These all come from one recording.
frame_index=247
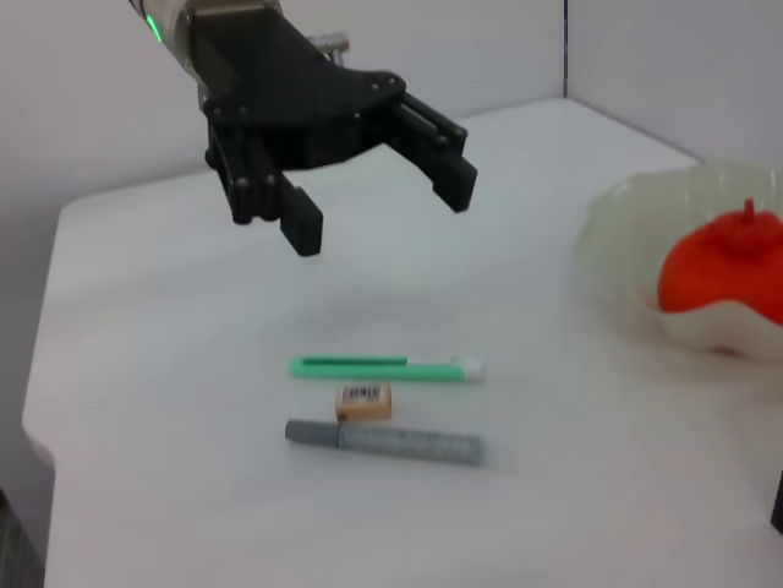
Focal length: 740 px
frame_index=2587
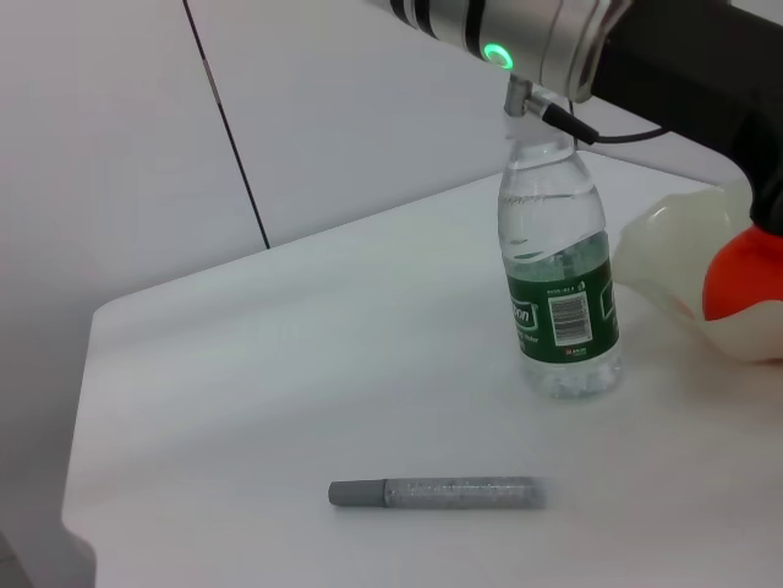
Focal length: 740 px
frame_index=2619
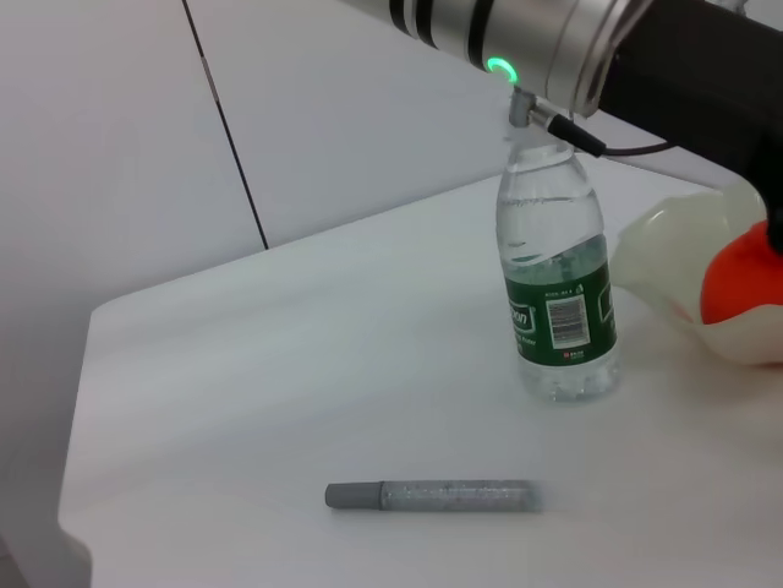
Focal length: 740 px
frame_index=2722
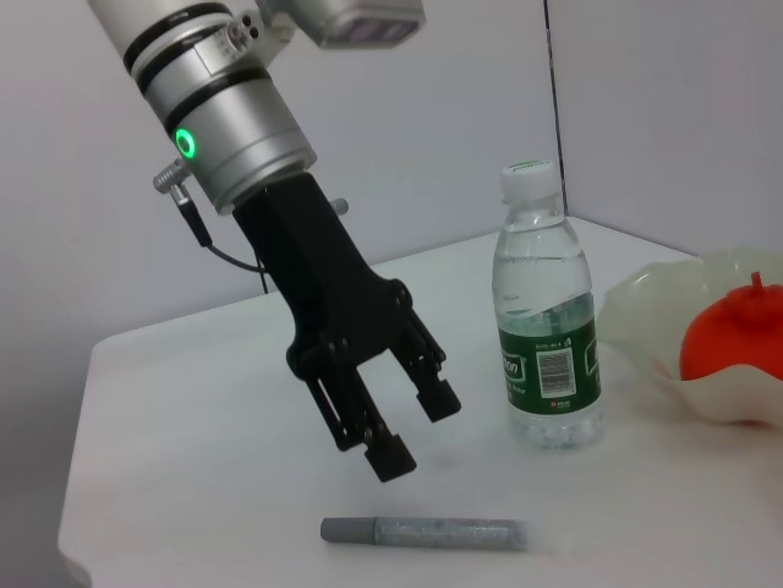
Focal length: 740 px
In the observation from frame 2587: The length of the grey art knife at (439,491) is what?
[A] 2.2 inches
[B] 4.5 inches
[B]
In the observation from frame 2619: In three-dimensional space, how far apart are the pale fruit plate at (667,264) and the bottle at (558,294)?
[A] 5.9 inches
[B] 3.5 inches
[A]
